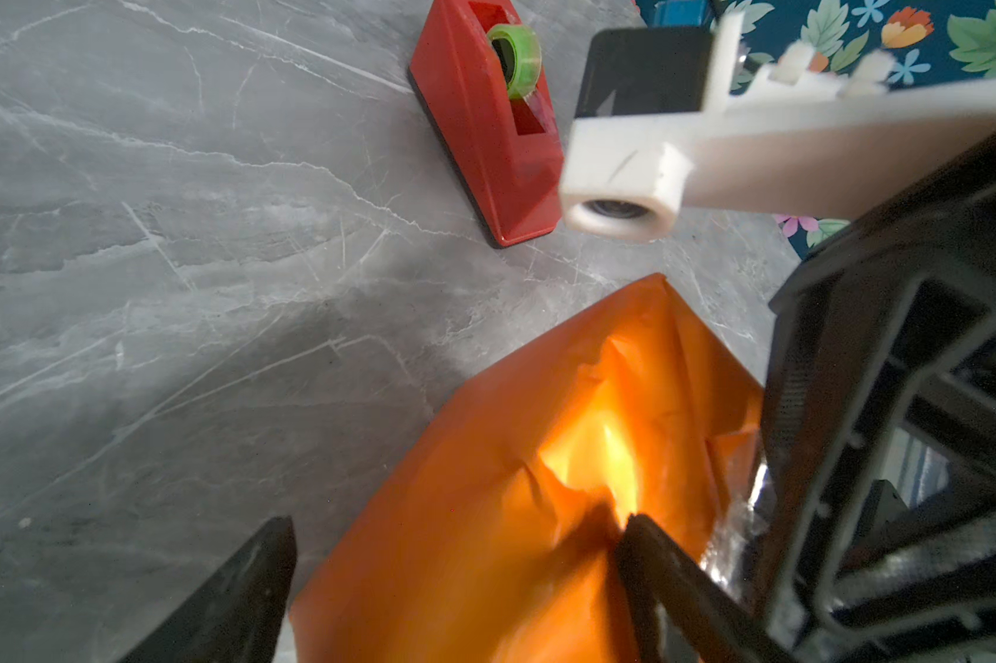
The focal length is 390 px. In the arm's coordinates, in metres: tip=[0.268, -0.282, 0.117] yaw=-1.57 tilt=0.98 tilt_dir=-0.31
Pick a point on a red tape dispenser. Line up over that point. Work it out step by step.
Red tape dispenser: pixel (487, 123)
Spot straight below the gripper: (465, 533)
Gap right in the image ≈ 0.043 m
Gap up in the image ≈ 0.214 m
Image right, in the arm's axes = (cos(yaw), sin(yaw)) = (cos(-1.57), sin(-1.57)) = (0.001, -1.000)
Image up, in the arm's axes = (-sin(yaw), cos(yaw)) = (1.000, 0.001)
Move = gap right * image right + gap up * image up = 0.043 * (0.001, -1.000) + 0.214 * (1.000, 0.001) = (0.214, -0.043) m
Target = tip + move = (0.268, -0.282) + (0.214, -0.043) = (0.482, -0.325) m
Distance to move = sqrt(0.214^2 + (-0.043)^2) = 0.218 m
Already lined up (within 0.02 m)? 0.218 >= 0.02, so no
